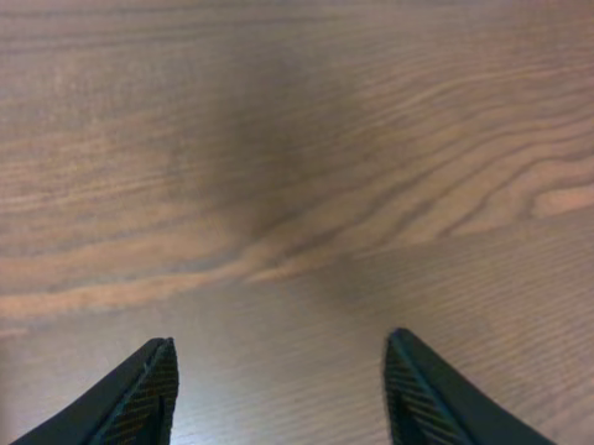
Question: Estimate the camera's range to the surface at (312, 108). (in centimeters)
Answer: 30.2 centimeters

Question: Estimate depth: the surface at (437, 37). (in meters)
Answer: 0.336 meters

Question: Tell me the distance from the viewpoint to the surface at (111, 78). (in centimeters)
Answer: 28.0 centimeters

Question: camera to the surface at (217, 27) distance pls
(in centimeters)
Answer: 30.4 centimeters

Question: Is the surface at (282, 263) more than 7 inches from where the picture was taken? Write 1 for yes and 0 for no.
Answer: 1

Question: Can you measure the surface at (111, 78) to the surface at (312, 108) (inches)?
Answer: 5.8 inches

